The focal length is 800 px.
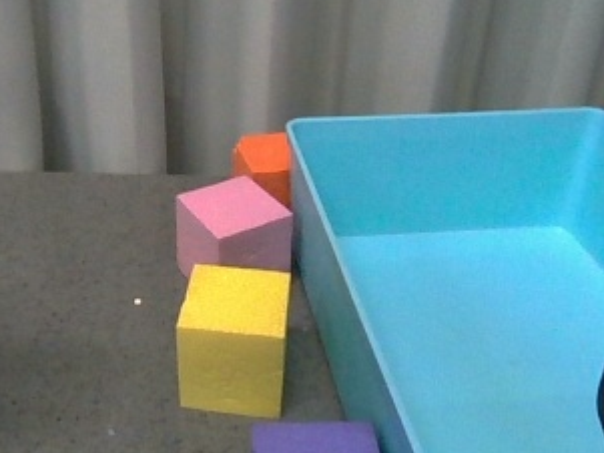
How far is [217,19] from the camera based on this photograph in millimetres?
673

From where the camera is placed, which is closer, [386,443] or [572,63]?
[386,443]

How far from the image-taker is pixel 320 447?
0.37 metres

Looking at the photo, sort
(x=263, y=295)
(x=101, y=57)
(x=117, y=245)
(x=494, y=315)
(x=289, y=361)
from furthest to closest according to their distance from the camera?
(x=101, y=57)
(x=117, y=245)
(x=494, y=315)
(x=289, y=361)
(x=263, y=295)

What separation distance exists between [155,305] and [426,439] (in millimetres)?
197

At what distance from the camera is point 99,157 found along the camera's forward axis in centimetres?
70.1

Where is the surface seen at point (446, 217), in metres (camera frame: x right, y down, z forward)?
(0.109, -0.008, 0.638)

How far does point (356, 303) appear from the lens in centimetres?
40.6

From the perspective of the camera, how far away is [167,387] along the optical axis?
478mm

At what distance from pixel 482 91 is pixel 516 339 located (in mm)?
287

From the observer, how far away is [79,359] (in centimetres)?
49.1

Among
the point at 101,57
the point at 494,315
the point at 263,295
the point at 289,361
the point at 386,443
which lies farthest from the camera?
the point at 101,57

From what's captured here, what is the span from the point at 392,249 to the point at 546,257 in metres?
0.11

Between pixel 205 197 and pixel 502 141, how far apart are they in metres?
0.23

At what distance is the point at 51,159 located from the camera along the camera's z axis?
0.72 m

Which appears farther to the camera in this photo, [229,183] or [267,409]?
[229,183]

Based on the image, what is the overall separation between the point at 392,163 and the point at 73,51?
281mm

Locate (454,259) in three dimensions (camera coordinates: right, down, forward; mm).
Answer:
(110, 24, 612)

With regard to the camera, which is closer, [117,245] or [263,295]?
[263,295]

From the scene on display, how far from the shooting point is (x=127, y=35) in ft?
2.06

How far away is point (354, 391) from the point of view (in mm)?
431

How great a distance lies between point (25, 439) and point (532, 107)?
0.51 metres

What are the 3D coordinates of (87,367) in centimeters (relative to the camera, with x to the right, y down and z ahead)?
(-13.3, 8.8, 48.6)
